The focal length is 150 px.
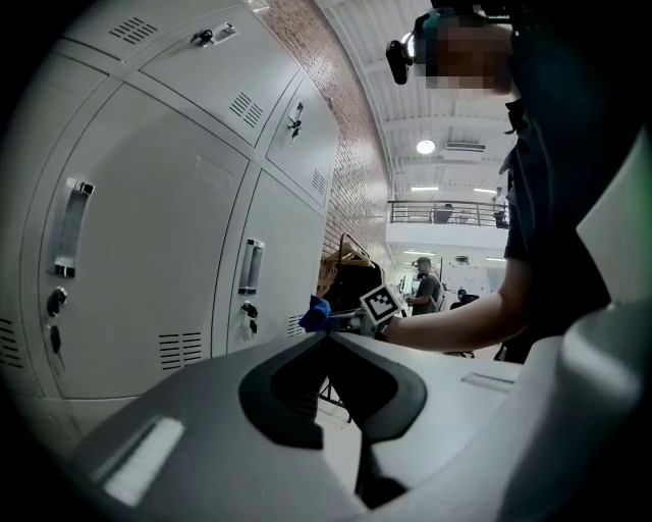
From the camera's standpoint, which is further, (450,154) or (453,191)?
(453,191)

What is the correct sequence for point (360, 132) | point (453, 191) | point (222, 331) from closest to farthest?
point (222, 331)
point (360, 132)
point (453, 191)

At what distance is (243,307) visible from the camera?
268 millimetres

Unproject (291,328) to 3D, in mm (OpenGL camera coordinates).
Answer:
(-96, -192, -400)

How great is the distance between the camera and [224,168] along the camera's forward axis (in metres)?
0.211

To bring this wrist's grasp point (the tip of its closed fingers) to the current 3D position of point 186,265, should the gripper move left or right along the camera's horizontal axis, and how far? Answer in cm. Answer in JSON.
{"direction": "left", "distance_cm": 21.0}

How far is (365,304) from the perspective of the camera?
30.0 cm

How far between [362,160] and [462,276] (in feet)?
11.716

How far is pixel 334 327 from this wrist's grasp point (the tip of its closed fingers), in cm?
25.0

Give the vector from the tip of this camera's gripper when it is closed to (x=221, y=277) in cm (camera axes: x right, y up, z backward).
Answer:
(-18.4, 2.2, -11.9)

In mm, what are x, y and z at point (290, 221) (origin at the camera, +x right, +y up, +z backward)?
(-89, 95, -373)

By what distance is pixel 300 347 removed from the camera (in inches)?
3.38

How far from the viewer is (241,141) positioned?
0.226 metres

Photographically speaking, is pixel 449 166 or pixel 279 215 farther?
pixel 449 166

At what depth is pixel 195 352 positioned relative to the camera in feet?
0.595

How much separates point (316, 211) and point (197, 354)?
0.460m

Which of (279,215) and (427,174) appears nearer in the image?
(279,215)

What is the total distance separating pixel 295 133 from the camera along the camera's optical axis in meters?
0.309

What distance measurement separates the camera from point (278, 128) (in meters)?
0.296

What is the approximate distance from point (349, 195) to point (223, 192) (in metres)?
1.949

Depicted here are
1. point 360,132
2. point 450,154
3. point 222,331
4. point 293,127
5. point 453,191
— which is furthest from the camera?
point 453,191

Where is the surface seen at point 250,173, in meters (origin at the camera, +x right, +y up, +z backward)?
(-0.147, 0.165, -0.256)

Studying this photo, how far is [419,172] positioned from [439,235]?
2133 millimetres

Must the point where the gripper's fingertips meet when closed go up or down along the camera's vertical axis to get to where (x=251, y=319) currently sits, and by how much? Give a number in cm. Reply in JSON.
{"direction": "down", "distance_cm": 7.0}

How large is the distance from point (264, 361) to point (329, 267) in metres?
1.272

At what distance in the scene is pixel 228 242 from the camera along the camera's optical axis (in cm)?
23.7

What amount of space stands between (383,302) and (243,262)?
0.917 ft
